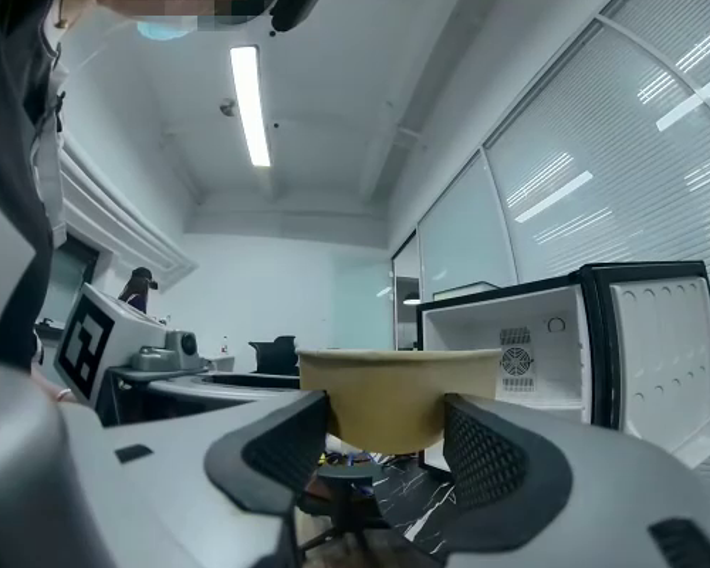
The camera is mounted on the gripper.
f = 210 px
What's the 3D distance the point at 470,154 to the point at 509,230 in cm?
73.4 cm
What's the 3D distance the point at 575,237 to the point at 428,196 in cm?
155.5 cm
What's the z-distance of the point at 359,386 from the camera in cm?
8.8 cm
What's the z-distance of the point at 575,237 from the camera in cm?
58.8 cm
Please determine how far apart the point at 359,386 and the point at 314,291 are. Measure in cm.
273.5 cm
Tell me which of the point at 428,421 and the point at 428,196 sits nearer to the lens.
the point at 428,421
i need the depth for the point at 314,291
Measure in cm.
277.1 cm
